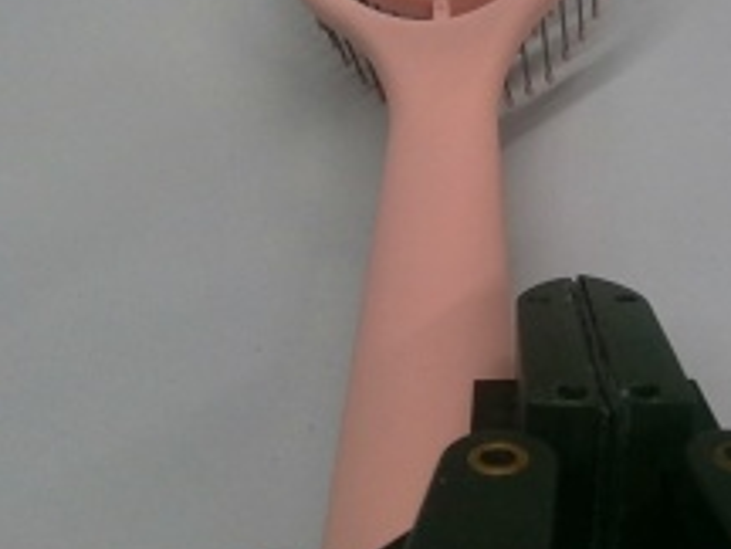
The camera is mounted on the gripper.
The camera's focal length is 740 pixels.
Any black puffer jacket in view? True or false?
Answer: false
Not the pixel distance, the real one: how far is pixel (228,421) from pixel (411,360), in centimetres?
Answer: 5.7
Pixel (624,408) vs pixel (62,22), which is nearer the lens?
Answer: pixel (624,408)
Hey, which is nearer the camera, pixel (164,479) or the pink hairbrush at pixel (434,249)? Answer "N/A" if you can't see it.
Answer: pink hairbrush at pixel (434,249)
